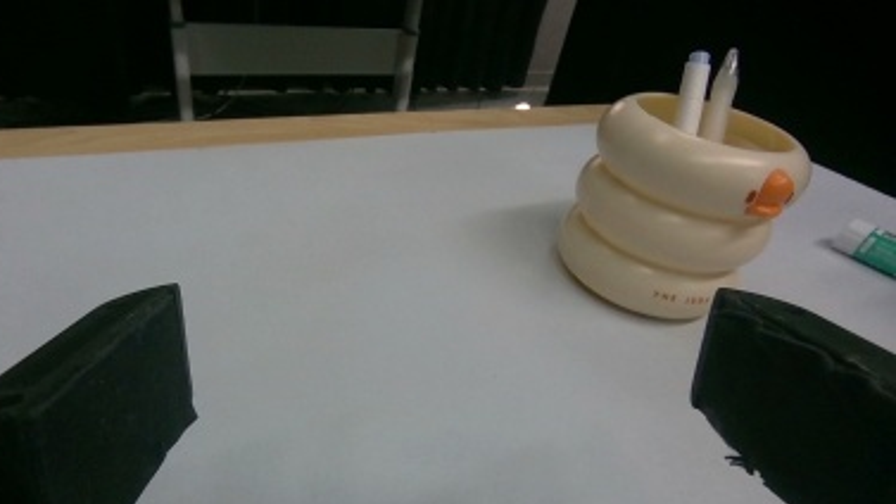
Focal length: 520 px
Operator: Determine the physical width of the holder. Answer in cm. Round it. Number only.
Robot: 10
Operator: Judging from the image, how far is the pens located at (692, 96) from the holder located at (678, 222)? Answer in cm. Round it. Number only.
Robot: 8
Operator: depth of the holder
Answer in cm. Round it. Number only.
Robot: 25
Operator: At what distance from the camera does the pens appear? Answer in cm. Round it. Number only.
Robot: 28
